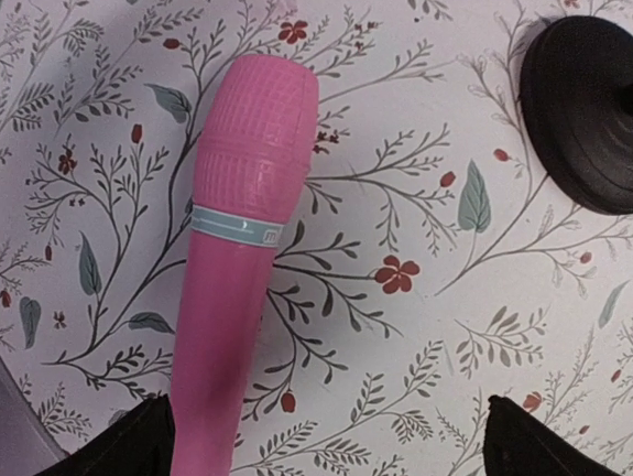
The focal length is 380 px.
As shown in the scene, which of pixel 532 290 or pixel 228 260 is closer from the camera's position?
pixel 228 260

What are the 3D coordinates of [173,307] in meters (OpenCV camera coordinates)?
(-0.069, 0.034, 0.170)

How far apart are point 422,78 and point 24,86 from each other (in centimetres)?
23.4

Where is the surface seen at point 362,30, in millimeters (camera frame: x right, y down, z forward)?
(22, -101, 163)

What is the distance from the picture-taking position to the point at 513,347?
0.163 m

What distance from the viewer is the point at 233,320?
139 mm

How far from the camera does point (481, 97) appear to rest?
0.528 feet

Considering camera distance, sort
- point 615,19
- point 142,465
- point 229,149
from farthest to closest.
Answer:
point 615,19 > point 229,149 > point 142,465

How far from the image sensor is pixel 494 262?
16.3 cm

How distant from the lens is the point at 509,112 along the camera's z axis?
16.0 cm

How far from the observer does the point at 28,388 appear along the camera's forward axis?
177 millimetres

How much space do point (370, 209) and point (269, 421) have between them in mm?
113

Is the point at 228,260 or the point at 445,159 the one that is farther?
the point at 445,159

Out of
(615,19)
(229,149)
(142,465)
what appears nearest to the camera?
(142,465)

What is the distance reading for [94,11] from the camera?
170mm

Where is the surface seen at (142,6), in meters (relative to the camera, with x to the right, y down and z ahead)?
(-0.099, -0.130, 0.168)

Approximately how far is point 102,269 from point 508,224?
20.2cm

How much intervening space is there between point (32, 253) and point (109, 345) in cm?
7.2

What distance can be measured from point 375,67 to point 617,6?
0.585ft

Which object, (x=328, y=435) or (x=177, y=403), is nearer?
(x=177, y=403)

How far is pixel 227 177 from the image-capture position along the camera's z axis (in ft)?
0.426

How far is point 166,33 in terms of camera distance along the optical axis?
0.550 feet

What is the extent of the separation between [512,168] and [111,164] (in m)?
0.199
